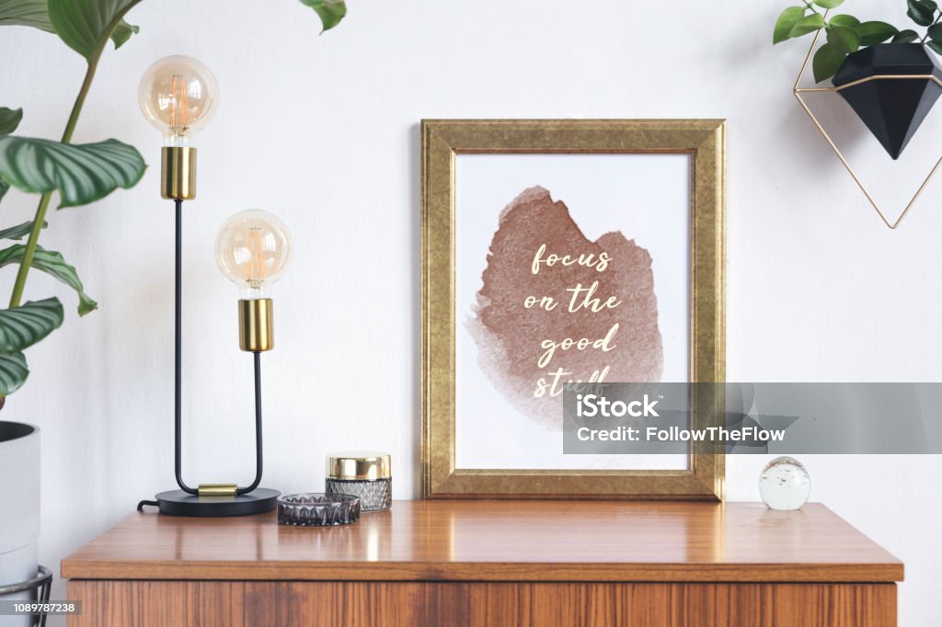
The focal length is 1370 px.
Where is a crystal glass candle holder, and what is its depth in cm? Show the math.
Position in the image: (317, 509)
Opposite edges: (278, 510), (359, 509)
Apparent size = √((359 - 278)² + (510 - 509)²) = 81 px
True size ≈ 8.1 cm
Distance = focal length × true size / apparent size = 1370 × 8.1 / 81 = 137.0 cm
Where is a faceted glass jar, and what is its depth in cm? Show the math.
Position in the image: (361, 478)
Opposite edges: (327, 462), (392, 493)
Apparent size = √((392 - 327)² + (493 - 462)²) = 72 px
True size ≈ 7.5 cm
Distance = focal length × true size / apparent size = 1370 × 7.5 / 72 = 142.7 cm
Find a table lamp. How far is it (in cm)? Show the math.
Position in the image: (235, 256)
Opposite edges: (187, 56), (235, 512)
Apparent size = √((235 - 187)² + (512 - 56)²) = 459 px
True size ≈ 47.5 cm
Distance = focal length × true size / apparent size = 1370 × 47.5 / 459 = 141.8 cm
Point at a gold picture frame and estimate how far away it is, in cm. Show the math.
Position in the image: (443, 298)
Opposite edges: (548, 495), (588, 119)
Apparent size = √((588 - 548)² + (495 - 119)²) = 378 px
True size ≈ 41.4 cm
Distance = focal length × true size / apparent size = 1370 × 41.4 / 378 = 150.0 cm
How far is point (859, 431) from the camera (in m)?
1.527
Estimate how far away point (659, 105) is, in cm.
151.9
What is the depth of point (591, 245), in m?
1.518
